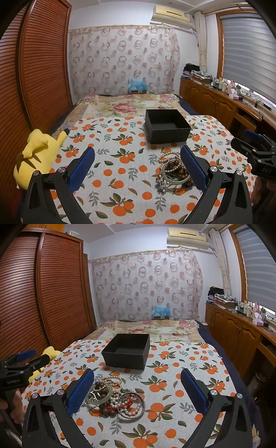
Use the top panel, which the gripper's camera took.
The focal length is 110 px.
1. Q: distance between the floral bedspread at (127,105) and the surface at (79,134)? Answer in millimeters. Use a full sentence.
A string stretched from the floral bedspread at (127,105) to the surface at (79,134) would measure 971 millimetres.
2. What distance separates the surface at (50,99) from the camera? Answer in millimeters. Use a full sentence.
In camera coordinates, the surface at (50,99) has a depth of 742 millimetres.
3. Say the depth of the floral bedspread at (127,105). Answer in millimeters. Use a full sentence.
The depth at the floral bedspread at (127,105) is 1284 millimetres.
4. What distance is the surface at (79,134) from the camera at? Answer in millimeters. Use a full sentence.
From where the picture was taken, the surface at (79,134) is about 340 millimetres away.
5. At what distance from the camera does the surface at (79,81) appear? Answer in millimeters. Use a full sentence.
The surface at (79,81) appears at a camera distance of 1906 millimetres.
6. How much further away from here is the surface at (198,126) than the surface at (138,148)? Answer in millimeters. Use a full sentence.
Along the optical axis, the surface at (198,126) is offset behind the surface at (138,148) by 103 millimetres.
